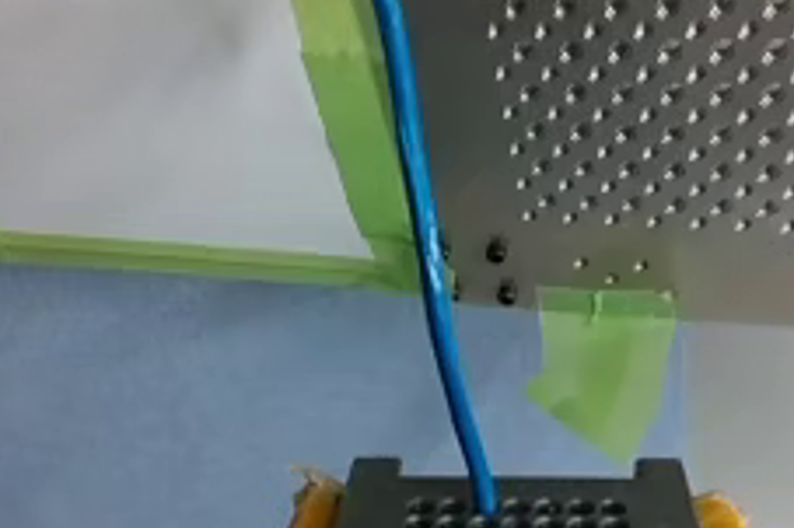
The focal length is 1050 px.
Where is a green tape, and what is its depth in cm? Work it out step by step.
Pixel: (606, 330)
Opposite edges: (592, 442), (609, 293)
Apparent span = sqrt((609 - 592)**2 + (442 - 293)**2) = 150 px
Real span ~ 7.7 cm
Depth = focal length * real span / apparent span = 1050 * 7.7 / 150 = 53.9 cm
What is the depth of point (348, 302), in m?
0.692
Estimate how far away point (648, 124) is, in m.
0.446
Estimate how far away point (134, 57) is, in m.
0.491
